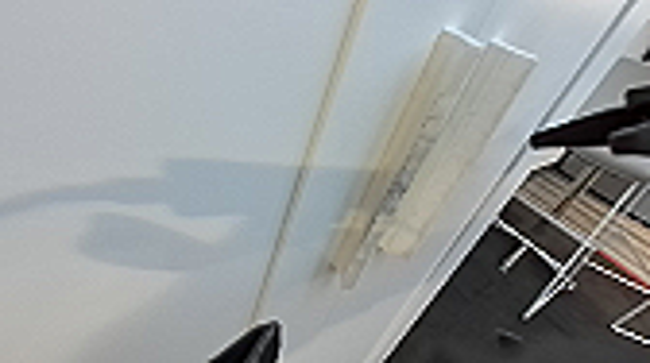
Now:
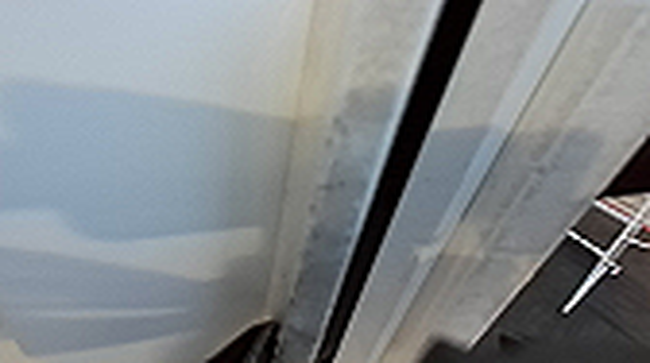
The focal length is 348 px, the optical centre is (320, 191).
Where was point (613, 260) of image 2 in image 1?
[569, 277]
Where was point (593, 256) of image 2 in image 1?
[550, 270]
